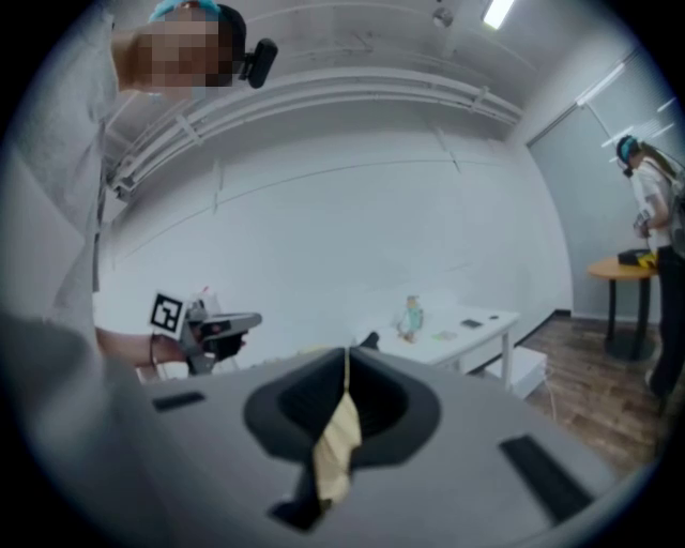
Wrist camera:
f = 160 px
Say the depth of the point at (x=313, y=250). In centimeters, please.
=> 123.5 cm.
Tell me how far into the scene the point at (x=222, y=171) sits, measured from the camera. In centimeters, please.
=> 133.8 cm.
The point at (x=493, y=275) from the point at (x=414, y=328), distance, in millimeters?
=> 1057 mm.
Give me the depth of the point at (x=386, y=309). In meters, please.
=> 1.204 m.
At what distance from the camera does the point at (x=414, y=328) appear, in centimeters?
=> 98.6 cm.
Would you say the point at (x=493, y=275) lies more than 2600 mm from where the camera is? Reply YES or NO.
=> NO.
